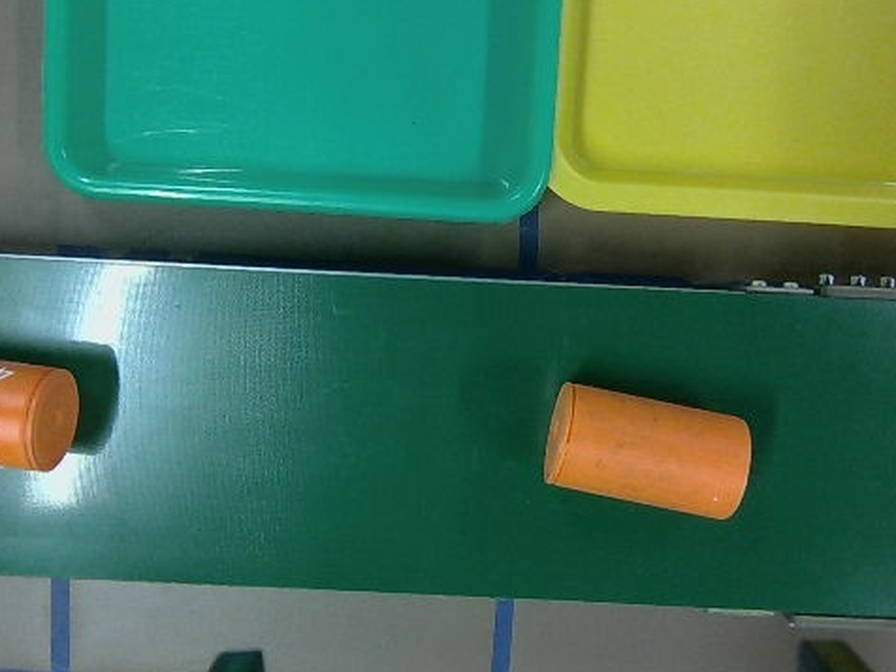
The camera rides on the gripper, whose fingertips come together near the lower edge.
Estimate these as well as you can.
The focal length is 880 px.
I need the distance from the fingertips to the plain orange cylinder at (x=618, y=445).
Options: 23 cm | 13 cm
23 cm

